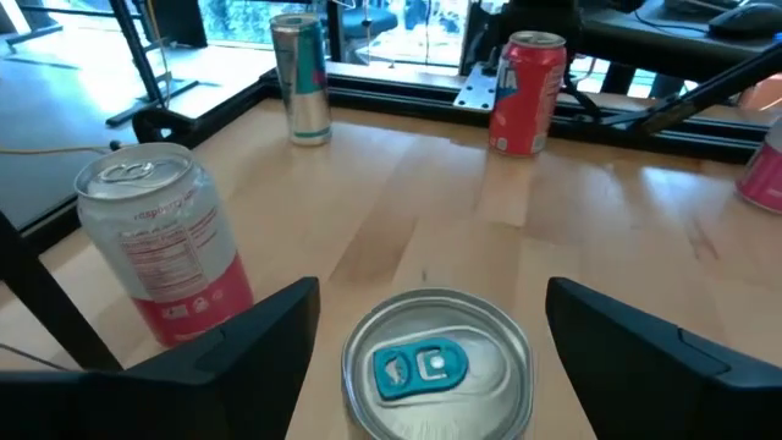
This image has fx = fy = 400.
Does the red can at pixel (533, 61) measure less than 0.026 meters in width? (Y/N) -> N
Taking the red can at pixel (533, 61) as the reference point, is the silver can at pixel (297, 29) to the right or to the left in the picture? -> left
